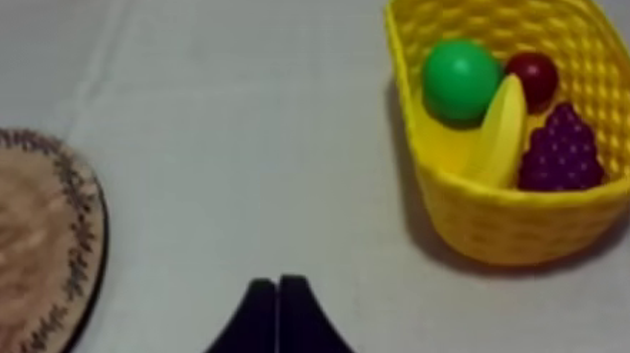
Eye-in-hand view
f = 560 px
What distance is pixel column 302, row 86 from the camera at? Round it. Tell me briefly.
49 centimetres, roughly.
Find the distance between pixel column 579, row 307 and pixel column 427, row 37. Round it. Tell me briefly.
Looks like 24 centimetres.
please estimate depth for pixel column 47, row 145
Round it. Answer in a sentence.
I'd say 46 centimetres.
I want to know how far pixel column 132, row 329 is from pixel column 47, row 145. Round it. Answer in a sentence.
It comes to 21 centimetres.
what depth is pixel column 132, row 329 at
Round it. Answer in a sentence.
Its depth is about 36 centimetres.
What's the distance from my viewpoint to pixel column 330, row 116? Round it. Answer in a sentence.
Its depth is about 47 centimetres.
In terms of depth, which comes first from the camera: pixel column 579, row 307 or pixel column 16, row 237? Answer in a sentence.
Pixel column 579, row 307 is closer to the camera.
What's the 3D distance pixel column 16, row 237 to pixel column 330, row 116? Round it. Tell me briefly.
Around 28 centimetres, point to point.
